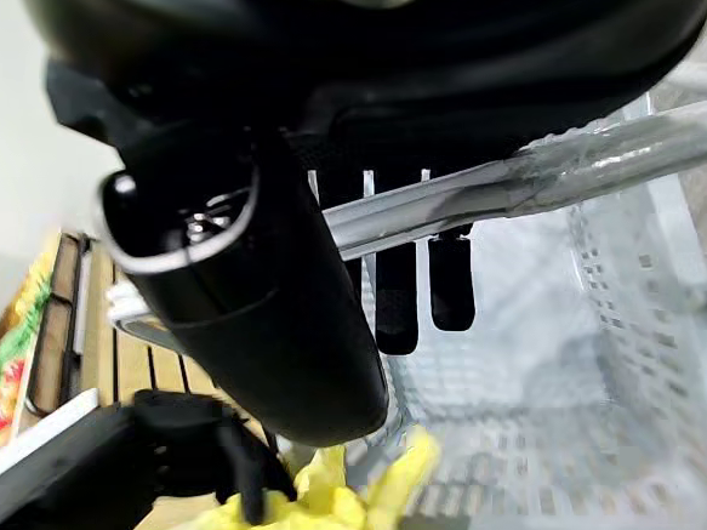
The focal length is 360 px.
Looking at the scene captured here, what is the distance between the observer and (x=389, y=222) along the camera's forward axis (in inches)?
3.34

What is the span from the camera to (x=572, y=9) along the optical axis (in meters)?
0.045

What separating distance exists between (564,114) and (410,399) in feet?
1.330

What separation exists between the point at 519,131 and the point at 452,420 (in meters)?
0.385

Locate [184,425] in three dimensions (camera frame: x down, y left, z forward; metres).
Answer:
(0.083, 0.087, 0.190)

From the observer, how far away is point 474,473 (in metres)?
0.290

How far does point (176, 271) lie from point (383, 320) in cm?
9.3

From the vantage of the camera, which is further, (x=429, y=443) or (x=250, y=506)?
(x=429, y=443)

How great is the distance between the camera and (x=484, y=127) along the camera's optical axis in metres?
0.063

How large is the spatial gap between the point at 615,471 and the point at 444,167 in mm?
290

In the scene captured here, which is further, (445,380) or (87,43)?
(445,380)

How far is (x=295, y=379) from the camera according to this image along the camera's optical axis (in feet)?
0.220

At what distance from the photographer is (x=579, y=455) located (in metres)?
0.279

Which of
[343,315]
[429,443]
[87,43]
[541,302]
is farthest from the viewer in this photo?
[541,302]

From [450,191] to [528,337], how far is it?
0.366m

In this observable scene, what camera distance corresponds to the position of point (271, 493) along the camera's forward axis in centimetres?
18.1

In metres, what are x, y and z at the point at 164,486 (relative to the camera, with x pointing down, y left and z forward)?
(0.115, 0.098, 0.189)

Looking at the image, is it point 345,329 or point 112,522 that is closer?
point 345,329

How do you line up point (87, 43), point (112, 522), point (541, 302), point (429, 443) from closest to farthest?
point (87, 43)
point (112, 522)
point (429, 443)
point (541, 302)

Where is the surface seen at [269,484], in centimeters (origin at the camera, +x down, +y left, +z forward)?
(11.2, 4.3, 18.4)

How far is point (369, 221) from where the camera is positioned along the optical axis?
8.6 centimetres

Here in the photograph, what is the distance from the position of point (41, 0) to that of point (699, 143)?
110mm

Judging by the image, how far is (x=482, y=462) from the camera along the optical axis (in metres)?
0.305
